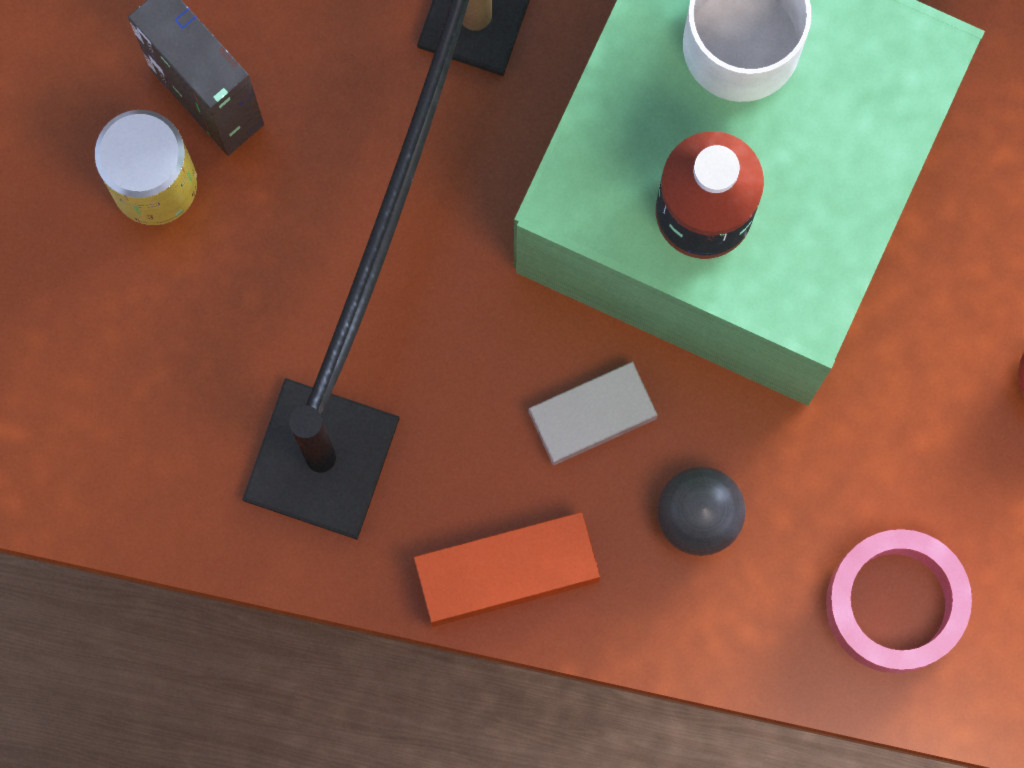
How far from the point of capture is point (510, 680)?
360.1 centimetres

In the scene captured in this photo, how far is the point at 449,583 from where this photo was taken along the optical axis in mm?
2760

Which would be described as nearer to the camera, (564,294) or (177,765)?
(564,294)

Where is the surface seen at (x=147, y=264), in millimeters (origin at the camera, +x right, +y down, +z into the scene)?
(-279, -91, 2839)

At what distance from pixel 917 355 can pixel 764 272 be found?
244 millimetres

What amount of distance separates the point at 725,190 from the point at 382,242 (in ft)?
1.053

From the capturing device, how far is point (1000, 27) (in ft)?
9.400

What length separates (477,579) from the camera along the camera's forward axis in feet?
9.056

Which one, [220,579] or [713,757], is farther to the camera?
[713,757]

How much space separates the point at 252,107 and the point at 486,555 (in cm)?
37.7

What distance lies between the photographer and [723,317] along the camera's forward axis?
262.7 centimetres

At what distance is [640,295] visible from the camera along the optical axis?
2686 mm

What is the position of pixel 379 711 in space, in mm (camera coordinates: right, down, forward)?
(-128, 317, 3597)

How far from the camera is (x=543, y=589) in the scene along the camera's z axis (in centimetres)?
275.9

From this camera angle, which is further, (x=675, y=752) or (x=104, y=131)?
(x=675, y=752)

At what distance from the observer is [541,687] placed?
3.600m

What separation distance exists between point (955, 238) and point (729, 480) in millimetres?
266
